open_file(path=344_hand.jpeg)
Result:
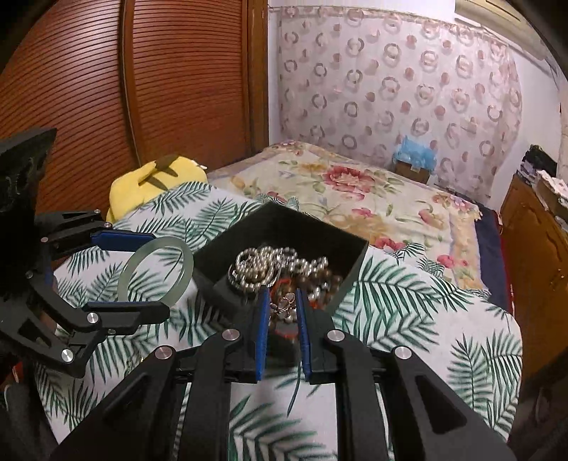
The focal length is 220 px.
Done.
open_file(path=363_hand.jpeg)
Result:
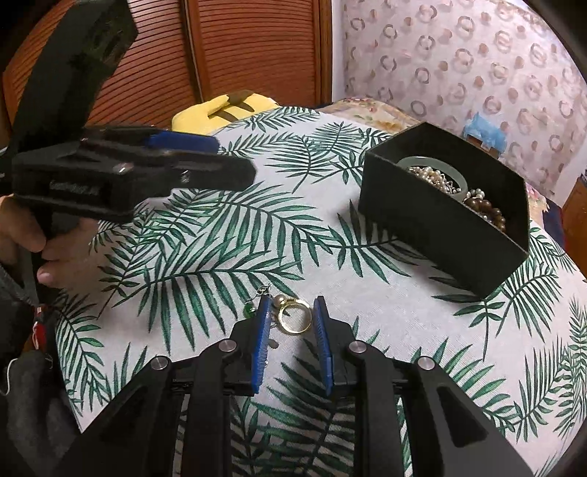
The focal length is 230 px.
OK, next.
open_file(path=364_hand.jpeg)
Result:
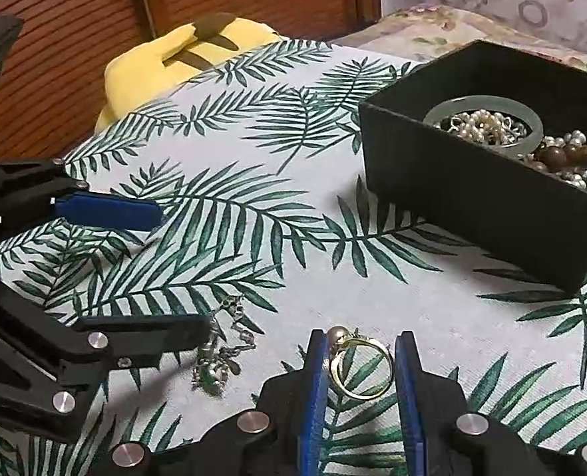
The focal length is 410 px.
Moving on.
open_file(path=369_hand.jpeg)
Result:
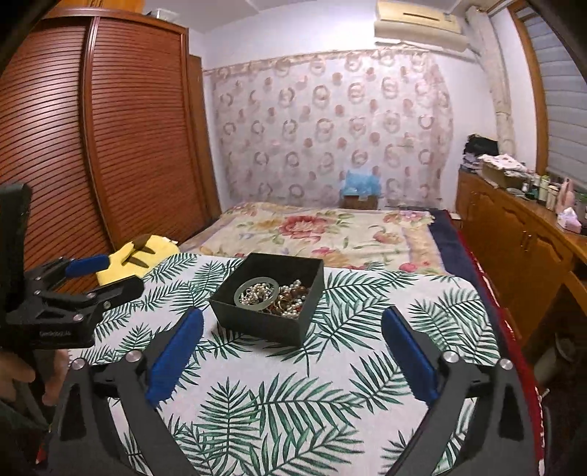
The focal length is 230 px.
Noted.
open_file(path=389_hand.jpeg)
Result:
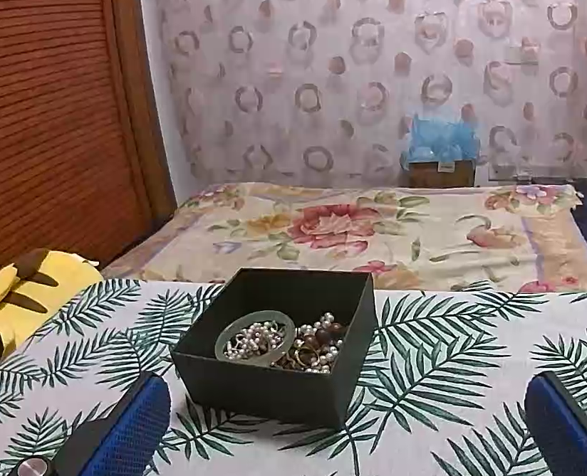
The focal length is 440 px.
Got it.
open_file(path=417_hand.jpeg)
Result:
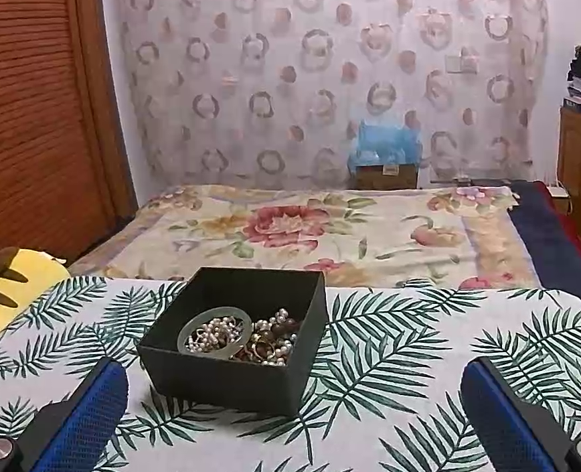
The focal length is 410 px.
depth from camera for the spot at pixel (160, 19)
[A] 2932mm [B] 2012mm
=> B
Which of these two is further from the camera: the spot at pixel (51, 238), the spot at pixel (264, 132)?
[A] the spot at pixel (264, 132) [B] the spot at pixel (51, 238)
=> A
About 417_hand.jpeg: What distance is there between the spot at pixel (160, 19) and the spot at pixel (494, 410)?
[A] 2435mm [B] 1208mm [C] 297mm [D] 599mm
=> A
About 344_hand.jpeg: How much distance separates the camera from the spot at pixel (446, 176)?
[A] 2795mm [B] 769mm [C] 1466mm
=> C
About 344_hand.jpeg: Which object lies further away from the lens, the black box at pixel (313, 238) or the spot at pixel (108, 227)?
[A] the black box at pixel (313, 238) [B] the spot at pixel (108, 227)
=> A
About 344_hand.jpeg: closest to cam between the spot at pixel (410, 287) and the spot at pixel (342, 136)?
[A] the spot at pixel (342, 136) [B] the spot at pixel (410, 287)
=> B
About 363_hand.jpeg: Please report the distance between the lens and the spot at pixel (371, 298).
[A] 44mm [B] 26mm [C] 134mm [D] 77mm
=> C
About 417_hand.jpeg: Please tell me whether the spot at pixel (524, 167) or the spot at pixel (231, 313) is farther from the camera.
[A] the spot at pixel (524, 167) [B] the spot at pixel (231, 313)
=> A
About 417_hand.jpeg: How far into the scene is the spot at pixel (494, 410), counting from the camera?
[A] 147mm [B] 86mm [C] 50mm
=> B
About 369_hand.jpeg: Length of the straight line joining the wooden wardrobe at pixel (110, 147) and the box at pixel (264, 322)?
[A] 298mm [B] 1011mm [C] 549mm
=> B
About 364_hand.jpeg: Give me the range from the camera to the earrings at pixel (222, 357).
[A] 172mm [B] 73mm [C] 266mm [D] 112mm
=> A
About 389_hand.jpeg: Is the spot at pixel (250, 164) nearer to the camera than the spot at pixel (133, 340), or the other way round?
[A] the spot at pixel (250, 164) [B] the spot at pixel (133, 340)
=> B
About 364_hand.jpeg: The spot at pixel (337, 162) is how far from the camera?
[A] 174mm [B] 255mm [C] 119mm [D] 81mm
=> B
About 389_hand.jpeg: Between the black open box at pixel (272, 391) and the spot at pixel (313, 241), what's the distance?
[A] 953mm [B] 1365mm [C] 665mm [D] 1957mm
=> A
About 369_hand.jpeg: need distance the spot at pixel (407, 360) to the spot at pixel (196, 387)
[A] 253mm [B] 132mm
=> A
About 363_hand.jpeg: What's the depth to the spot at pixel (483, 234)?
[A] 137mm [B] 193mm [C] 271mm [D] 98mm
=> D
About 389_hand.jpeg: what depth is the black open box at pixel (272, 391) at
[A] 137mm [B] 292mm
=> B
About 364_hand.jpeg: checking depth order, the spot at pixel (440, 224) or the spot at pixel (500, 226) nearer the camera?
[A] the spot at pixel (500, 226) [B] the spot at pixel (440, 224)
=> A
